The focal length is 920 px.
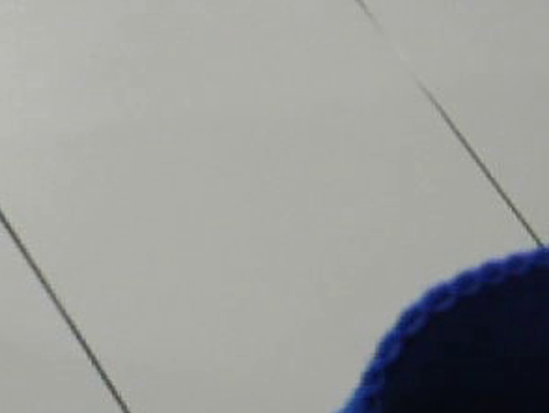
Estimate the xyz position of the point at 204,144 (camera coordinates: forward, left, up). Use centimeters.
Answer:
(82.1, 6.2, 5.4)

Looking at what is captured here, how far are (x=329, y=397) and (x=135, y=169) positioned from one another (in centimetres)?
26.0

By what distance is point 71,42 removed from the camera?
2.788 feet

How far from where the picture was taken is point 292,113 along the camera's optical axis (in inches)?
32.67

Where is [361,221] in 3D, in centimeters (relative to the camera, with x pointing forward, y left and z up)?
(80.3, -7.6, -1.3)

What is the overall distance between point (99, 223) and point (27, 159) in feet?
0.283

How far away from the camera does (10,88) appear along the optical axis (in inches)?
32.96

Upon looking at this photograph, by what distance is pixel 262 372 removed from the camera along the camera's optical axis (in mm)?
768

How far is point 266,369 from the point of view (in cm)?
76.9

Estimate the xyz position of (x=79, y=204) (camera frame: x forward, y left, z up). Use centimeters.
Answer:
(80.7, 16.8, 0.1)

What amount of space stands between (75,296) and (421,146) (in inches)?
12.89

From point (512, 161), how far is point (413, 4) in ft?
0.569

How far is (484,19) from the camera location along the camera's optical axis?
85.6 centimetres

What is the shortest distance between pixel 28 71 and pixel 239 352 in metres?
0.314

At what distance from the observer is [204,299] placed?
78.4cm

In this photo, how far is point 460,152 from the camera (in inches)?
32.28

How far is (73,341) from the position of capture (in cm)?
77.5

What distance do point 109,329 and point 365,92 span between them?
308 millimetres
